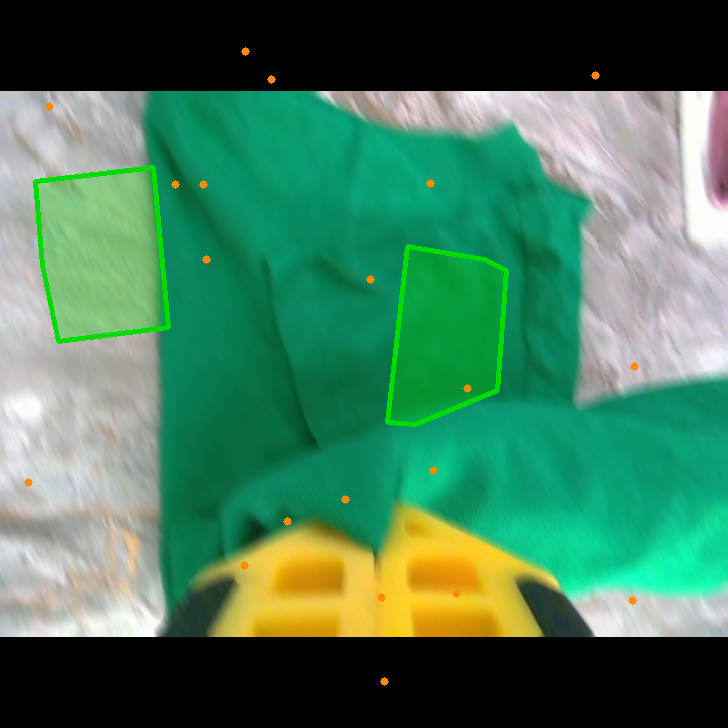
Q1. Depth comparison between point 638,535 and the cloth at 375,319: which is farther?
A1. The cloth at 375,319, by depth.

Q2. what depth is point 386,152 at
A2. The depth is 22.4 centimetres.

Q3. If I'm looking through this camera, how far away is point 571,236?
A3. About 29.6 centimetres from the camera.

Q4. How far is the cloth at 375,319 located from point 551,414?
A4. About 11.4 centimetres, straight-line.

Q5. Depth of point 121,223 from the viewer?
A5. It's roughly 16.9 centimetres from the lens.

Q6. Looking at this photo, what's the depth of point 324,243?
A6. It's about 20.7 centimetres away.

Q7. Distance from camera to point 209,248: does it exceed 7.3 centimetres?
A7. Yes.

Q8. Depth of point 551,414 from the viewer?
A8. That's 12.6 centimetres.

